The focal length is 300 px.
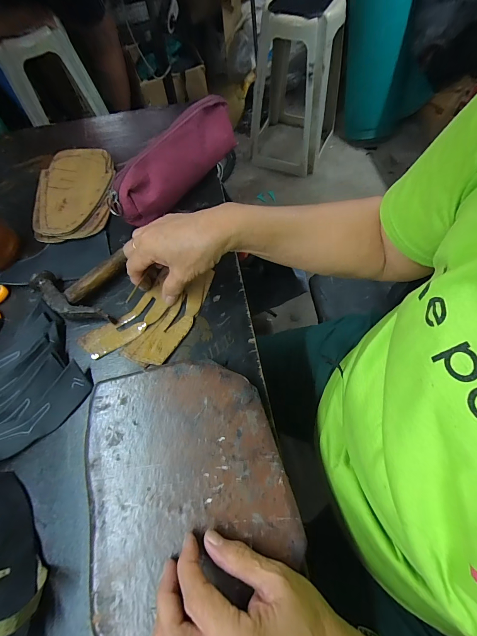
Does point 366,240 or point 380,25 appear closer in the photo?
point 366,240

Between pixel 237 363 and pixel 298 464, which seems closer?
pixel 237 363

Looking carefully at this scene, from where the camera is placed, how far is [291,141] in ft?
4.85

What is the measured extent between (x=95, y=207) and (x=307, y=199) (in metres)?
1.19

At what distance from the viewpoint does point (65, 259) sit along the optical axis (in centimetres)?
39.8

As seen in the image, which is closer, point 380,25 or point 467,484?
point 467,484

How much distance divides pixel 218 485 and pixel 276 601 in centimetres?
8.7

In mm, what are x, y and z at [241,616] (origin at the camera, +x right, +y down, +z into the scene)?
(2, 193, 192)

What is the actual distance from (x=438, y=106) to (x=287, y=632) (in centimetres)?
176.3

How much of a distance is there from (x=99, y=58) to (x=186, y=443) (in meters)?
1.74

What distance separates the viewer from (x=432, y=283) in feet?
0.65

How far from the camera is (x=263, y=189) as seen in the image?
1.46 metres

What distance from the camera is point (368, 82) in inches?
53.26

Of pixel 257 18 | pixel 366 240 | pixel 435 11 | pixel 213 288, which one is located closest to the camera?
pixel 366 240

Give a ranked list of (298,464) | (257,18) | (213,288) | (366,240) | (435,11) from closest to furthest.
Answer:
(366,240) < (213,288) < (298,464) < (435,11) < (257,18)

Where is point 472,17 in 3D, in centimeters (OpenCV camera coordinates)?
(88.1, -113.3, 112.4)

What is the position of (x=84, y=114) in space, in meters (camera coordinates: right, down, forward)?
(-0.964, -1.269, 1.862)

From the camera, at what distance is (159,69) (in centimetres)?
153.6

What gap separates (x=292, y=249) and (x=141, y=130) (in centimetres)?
38.1

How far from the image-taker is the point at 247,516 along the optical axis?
251mm

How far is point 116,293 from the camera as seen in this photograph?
0.37 m

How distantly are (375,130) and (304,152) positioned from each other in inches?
13.23

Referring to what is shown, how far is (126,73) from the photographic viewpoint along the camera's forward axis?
1485 millimetres
